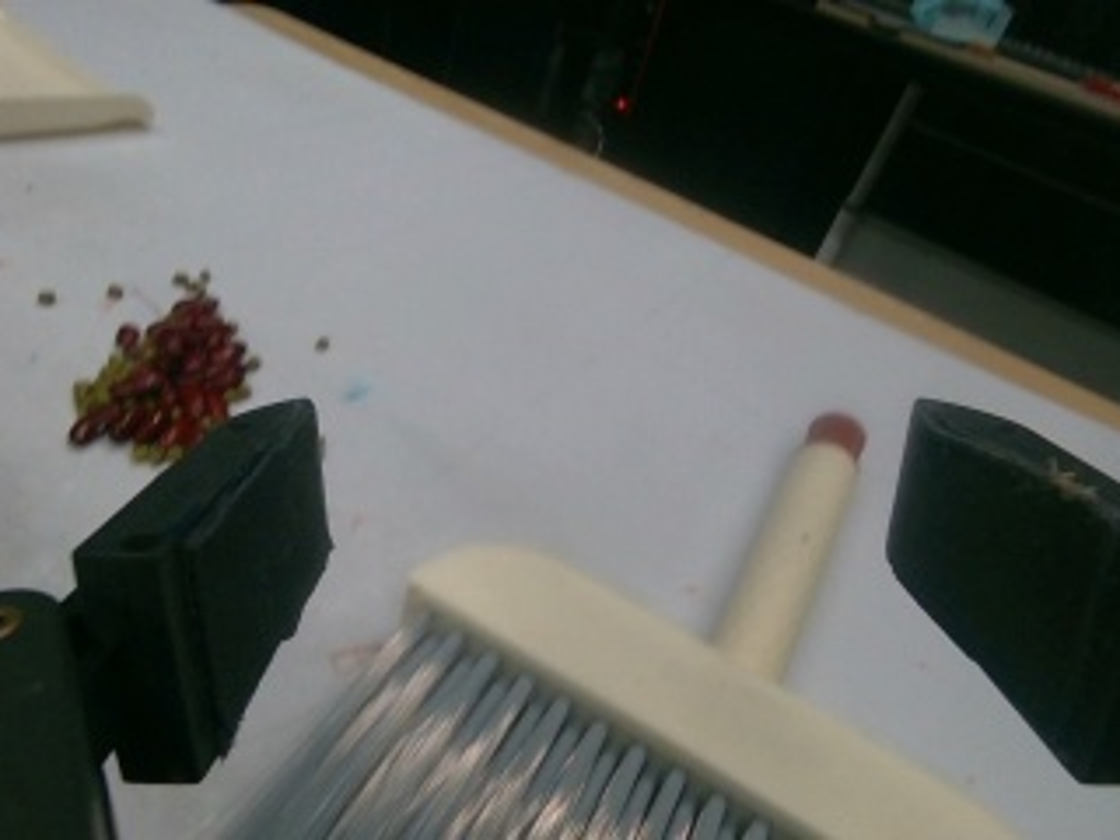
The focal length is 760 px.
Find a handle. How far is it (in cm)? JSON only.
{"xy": [757, 631], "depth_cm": 20.8}
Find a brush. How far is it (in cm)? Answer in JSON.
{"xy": [540, 719], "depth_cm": 17.2}
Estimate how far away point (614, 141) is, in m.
1.99
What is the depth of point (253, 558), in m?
0.08
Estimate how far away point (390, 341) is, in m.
0.29
